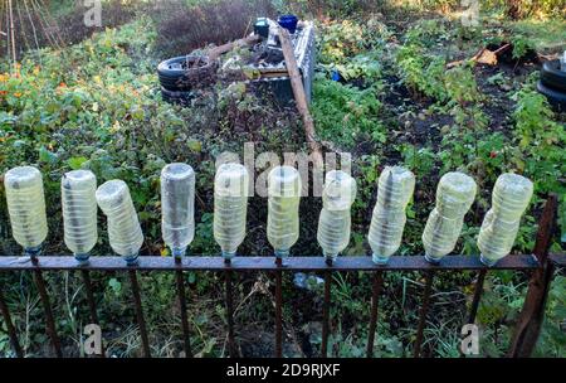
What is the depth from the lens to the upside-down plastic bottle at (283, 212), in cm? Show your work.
Opposite edges: (283, 165), (282, 259)
True size parallel to the image plane ≈ 25.9 cm
Size in pixels = √((283 − 282)² + (259 − 165)²) = 94 px
Focal length ≈ 520 px
Distance from the camera = focal length × true size / size in pixels = 520 × 25.9 / 94 = 143.3 cm
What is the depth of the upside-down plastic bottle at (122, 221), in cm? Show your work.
Opposite edges: (109, 180), (134, 263)
True size parallel to the image plane ≈ 24.2 cm
Size in pixels = √((134 − 109)² + (263 − 180)²) = 87 px
Distance from the camera = focal length × true size / size in pixels = 520 × 24.2 / 87 = 144.6 cm
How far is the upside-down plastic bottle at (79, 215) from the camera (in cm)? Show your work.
Opposite edges: (78, 169), (80, 260)
True size parallel to the image plane ≈ 25.2 cm
Size in pixels = √((80 − 78)² + (260 − 169)²) = 91 px
Distance from the camera = focal length × true size / size in pixels = 520 × 25.2 / 91 = 144.0 cm
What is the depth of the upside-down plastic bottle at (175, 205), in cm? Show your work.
Opposite edges: (177, 162), (177, 258)
True size parallel to the image plane ≈ 27.0 cm
Size in pixels = 258 − 162 = 96 px
Distance from the camera = focal length × true size / size in pixels = 520 × 27.0 / 96 = 146.2 cm
